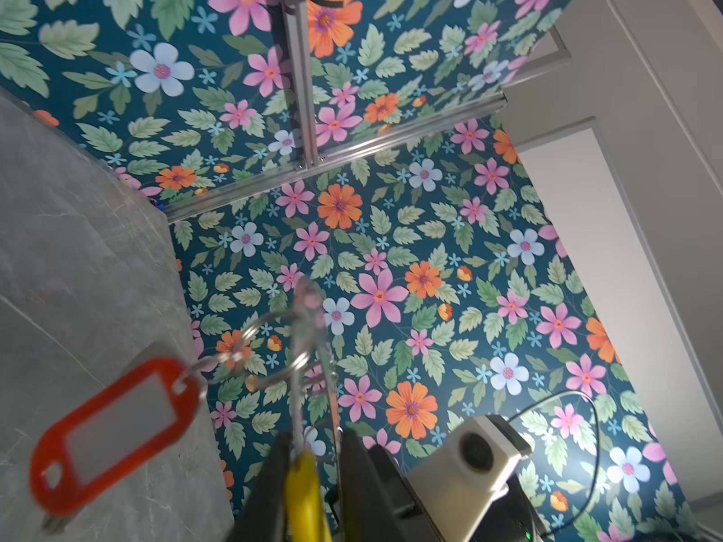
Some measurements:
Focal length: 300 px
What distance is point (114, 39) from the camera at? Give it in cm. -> About 36.2 cm.
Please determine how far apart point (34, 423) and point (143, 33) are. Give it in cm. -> About 46.2 cm.
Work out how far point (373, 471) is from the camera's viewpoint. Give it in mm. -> About 77 mm.
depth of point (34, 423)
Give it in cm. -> About 25.3 cm.
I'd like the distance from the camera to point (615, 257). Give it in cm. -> About 95.2 cm.
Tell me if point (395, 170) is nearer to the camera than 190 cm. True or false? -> True.
